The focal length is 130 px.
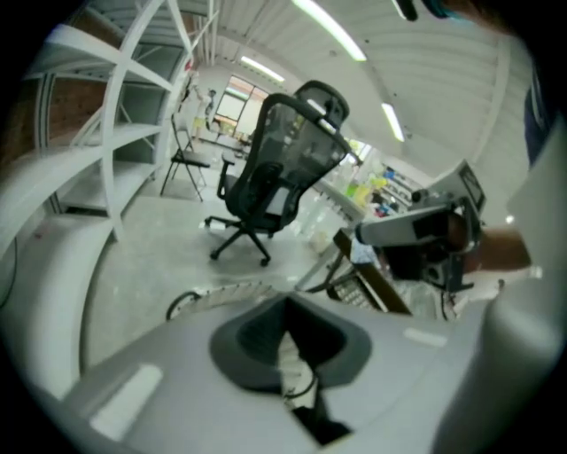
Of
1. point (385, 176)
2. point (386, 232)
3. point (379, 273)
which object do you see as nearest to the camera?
point (386, 232)

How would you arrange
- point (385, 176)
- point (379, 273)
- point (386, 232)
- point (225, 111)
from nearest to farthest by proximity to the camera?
1. point (386, 232)
2. point (379, 273)
3. point (385, 176)
4. point (225, 111)

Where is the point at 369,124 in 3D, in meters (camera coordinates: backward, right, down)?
(-2.887, 2.453, -2.950)

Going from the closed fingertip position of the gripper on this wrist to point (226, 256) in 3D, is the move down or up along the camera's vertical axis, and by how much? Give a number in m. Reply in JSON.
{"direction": "down", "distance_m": 0.166}

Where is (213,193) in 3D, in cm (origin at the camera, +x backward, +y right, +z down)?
(-150.6, -87.7, -41.1)

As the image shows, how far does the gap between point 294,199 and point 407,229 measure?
2.613ft

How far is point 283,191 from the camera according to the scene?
68.1cm

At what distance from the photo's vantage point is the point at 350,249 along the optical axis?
492 millimetres

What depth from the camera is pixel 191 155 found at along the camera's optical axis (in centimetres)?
109.9

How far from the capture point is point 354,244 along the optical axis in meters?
0.47

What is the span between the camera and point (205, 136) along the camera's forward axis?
362.1cm

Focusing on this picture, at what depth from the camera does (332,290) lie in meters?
0.68

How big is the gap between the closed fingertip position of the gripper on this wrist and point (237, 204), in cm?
64.6

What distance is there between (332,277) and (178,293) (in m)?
0.84

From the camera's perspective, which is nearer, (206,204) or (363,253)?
(363,253)

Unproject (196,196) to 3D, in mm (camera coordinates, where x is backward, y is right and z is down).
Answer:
(-1302, -973, -339)

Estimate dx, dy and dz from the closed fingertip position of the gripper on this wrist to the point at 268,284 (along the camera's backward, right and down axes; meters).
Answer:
(-0.809, -0.120, 0.360)

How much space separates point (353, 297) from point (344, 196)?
63.4 centimetres

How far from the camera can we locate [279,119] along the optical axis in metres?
0.44

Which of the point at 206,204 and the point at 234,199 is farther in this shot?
the point at 206,204

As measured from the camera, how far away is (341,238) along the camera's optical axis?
532 millimetres

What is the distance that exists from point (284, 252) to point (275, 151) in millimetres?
942

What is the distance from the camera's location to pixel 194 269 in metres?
0.73

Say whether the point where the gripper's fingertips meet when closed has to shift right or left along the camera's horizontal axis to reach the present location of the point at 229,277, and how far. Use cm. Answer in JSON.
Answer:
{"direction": "left", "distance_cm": 37.1}

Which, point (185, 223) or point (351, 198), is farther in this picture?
point (185, 223)

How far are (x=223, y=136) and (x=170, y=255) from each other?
488.3 centimetres

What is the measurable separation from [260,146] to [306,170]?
0.29 meters
